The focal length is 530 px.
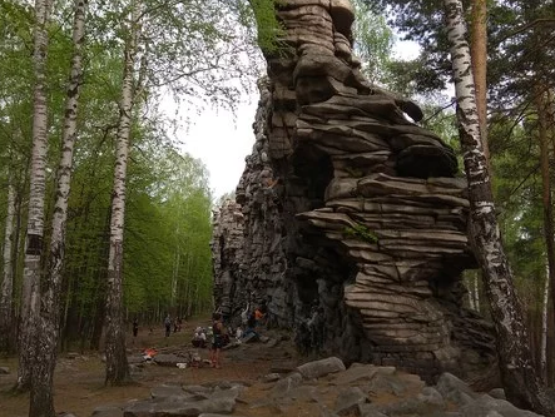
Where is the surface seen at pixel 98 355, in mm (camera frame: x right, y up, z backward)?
(-7841, -6398, -22882)

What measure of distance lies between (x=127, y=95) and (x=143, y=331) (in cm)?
3844

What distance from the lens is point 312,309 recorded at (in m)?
20.8

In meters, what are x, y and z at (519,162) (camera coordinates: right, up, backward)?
(8.94, 1.76, -20.77)

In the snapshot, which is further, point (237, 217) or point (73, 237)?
point (237, 217)

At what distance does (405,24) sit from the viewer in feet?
52.7

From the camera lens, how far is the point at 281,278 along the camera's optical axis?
1195 inches

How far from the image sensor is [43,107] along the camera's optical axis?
10.0 meters

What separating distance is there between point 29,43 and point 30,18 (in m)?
2.18

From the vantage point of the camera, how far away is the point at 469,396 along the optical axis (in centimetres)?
985

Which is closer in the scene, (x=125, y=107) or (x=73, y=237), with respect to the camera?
(x=125, y=107)

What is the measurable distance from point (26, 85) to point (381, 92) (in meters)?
10.6

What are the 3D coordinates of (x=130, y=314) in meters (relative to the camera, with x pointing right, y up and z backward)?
(-13.66, -9.88, -48.82)

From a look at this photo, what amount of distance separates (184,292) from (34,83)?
51609 millimetres

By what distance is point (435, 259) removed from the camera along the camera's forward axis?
48.3 feet

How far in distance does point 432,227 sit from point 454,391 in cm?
555

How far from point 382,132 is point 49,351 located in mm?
10942

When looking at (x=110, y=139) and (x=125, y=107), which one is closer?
(x=125, y=107)

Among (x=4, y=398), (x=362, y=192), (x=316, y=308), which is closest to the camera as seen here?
(x=4, y=398)

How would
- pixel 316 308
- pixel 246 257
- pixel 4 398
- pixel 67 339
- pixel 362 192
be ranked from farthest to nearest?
pixel 246 257 → pixel 67 339 → pixel 316 308 → pixel 362 192 → pixel 4 398

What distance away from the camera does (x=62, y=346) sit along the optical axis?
25.6 meters

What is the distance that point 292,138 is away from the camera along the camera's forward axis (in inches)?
692

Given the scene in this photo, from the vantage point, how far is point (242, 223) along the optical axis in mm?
43397
